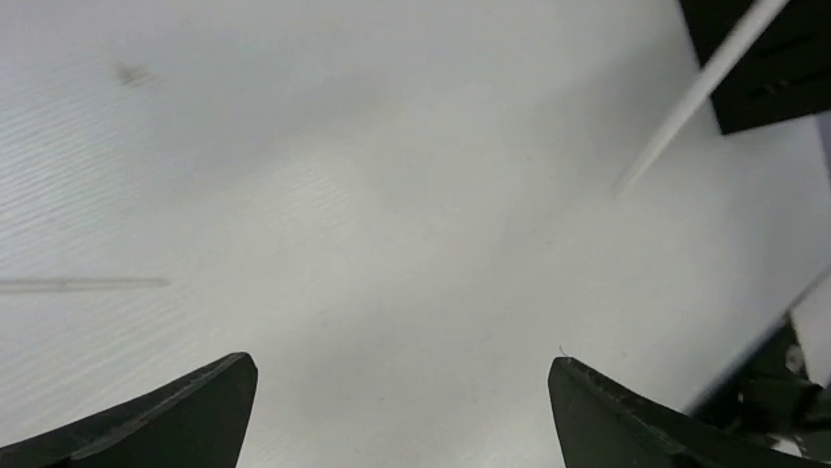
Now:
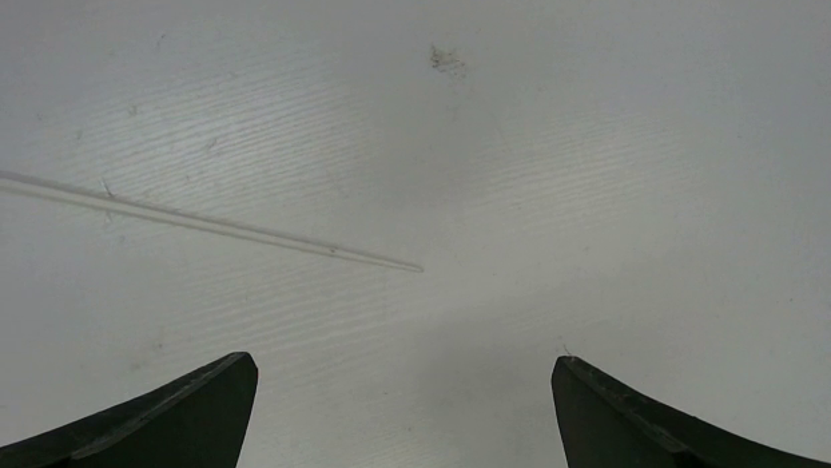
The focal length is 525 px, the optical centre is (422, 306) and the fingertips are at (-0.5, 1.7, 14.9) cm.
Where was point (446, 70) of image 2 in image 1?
[138, 85]
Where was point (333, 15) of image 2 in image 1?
out of view
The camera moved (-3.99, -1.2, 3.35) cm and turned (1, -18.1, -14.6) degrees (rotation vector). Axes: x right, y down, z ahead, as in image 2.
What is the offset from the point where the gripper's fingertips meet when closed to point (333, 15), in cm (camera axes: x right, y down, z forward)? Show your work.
Match in image 1: out of view, so can't triangulate
Depth ≈ 27.6 cm
Right of the camera ≈ -4.7 cm
Down from the camera ≈ -15.5 cm
From the fingertips = (right, down, depth) − fingertips = (-4.7, -15.5, 27.6) − (-0.5, 1.7, 14.9) = (-4.2, -17.2, 12.7) cm
Would the fingertips close on that exact spot? no
